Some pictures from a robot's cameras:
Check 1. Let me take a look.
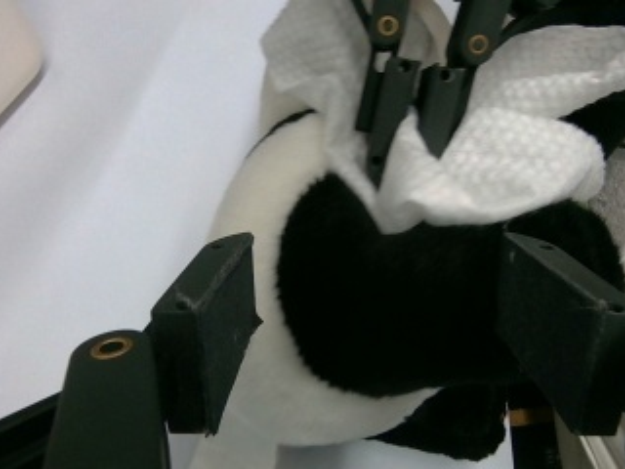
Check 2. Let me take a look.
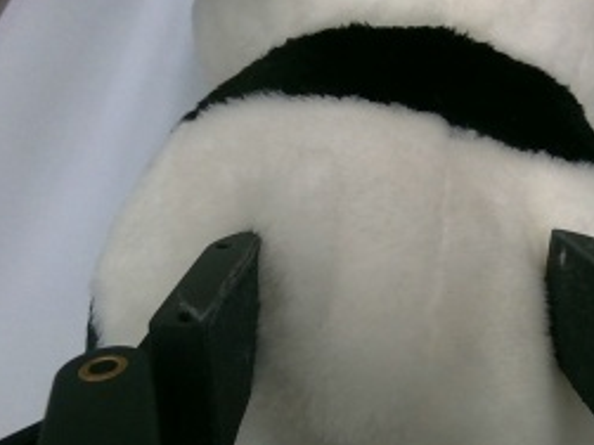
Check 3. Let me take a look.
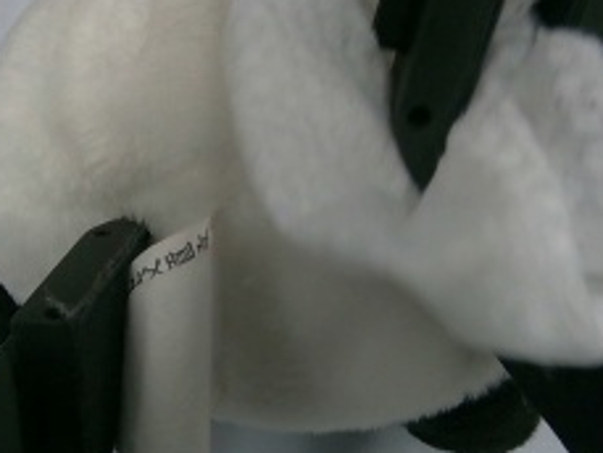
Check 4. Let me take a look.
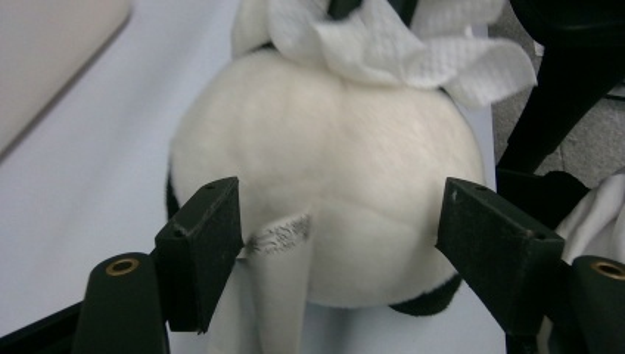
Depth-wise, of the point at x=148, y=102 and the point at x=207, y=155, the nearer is the point at x=207, y=155.
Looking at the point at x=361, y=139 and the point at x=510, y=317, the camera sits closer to the point at x=510, y=317.
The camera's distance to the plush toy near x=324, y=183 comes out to 110 mm.
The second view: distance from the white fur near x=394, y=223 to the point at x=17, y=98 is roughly 266 mm
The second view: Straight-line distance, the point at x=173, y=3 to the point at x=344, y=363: 258 mm.
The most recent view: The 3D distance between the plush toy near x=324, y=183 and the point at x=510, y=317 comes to 64 mm.
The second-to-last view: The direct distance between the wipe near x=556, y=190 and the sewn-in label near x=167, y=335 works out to 52 mm.
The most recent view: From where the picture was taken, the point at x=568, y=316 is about 58 mm away.
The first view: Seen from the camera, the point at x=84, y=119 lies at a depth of 315 mm.
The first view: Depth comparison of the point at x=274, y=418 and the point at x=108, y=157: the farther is the point at x=108, y=157.
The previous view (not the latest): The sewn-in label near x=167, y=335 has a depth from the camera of 76 mm.
